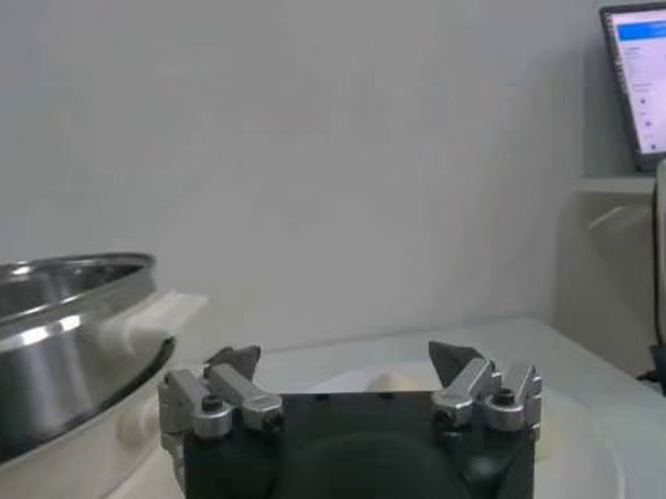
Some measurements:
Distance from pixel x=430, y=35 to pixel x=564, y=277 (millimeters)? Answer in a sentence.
In the real scene, pixel x=564, y=277 and pixel x=430, y=35 are separated by 462 millimetres, point to point.

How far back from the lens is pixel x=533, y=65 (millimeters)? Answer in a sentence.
Measured from the camera, pixel x=533, y=65 is 715 millimetres away.

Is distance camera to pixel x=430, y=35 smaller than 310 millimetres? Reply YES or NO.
NO

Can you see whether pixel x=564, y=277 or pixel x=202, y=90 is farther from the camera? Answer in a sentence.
Of pixel x=564, y=277 and pixel x=202, y=90, the one sitting further away is pixel x=564, y=277.

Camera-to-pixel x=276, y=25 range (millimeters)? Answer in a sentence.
Along the camera's viewing axis, pixel x=276, y=25 is 650 millimetres out.

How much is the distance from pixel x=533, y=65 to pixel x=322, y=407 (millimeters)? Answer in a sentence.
The Euclidean distance from pixel x=533, y=65 to pixel x=322, y=407 measures 731 millimetres.

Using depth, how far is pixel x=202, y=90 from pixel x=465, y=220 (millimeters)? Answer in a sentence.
In the real scene, pixel x=202, y=90 and pixel x=465, y=220 are separated by 455 millimetres, point to point.

